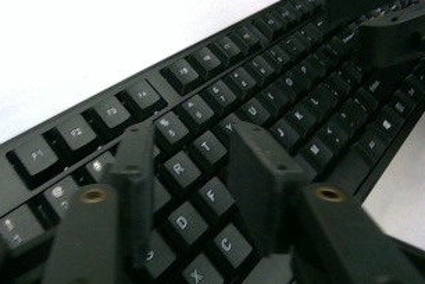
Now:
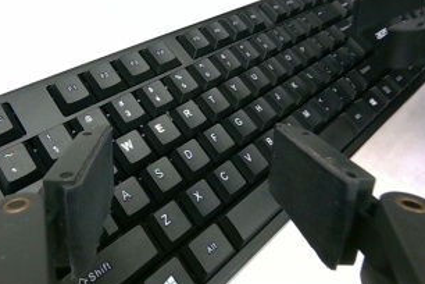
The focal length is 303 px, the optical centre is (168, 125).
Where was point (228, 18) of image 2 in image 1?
[218, 41]
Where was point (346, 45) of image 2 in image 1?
[351, 58]
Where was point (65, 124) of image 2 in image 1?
[30, 202]
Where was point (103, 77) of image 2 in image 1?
[74, 134]
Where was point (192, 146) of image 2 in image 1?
[186, 212]
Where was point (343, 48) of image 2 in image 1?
[348, 62]
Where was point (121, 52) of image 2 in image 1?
[95, 98]
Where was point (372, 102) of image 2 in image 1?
[386, 124]
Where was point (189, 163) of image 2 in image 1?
[183, 234]
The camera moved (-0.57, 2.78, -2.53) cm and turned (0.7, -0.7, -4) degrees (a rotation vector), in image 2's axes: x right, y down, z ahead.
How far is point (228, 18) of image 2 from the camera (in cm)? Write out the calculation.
In image 1: (218, 41)
Lens distortion: small
Without the rotation = (218, 41) rotated by (-0.7, 0.7, 4) degrees = (227, 49)
Shift in y = 49 - 18 = 31 px
Pixels from centre = 49 - 125 = -76 px
Depth = (focal length × move down - pixels from centre × move ahead) / shift = (303 × 2.78 - (-76) × (-2.53)) / 31 = (842.34 - 192.28) / 31 = 650.06 / 31 = 21.0 cm
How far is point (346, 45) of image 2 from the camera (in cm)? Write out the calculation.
In image 1: (351, 58)
Lens distortion: small
Without the rotation = (351, 58) rotated by (-0.7, 0.7, 4) degrees = (360, 74)
Shift in y = 74 - 45 = 29 px
Pixels from centre = 74 - 125 = -51 px
Depth = (focal length × move down - pixels from centre × move ahead) / shift = (303 × 2.78 - (-51) × (-2.53)) / 29 = (842.34 - 129.03) / 29 = 713.31 / 29 = 24.6 cm
